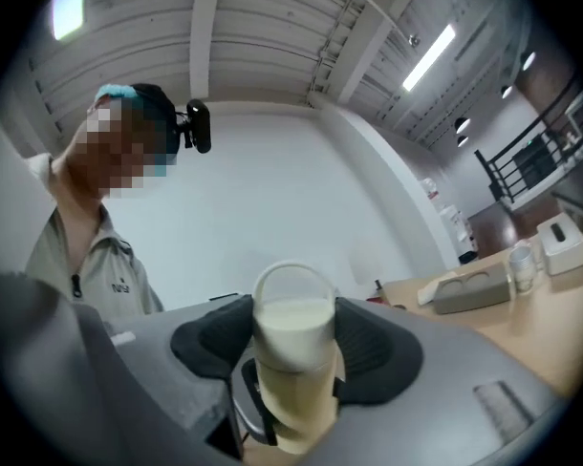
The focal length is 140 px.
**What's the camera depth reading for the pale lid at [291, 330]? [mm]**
71 millimetres.

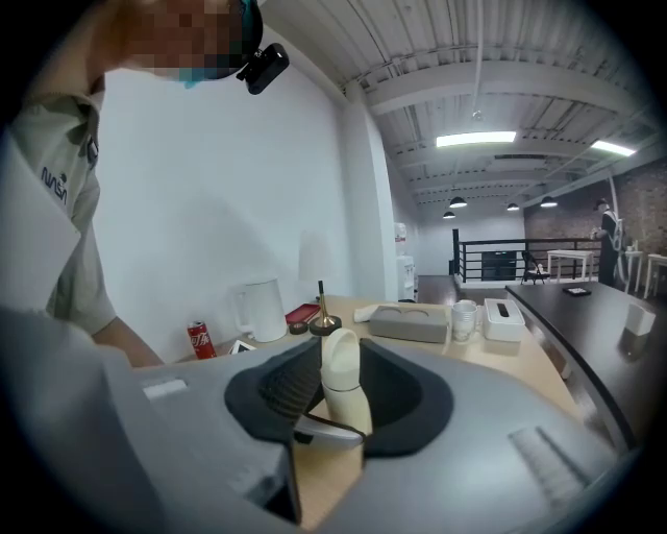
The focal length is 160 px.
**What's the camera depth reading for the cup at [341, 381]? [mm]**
156 millimetres.

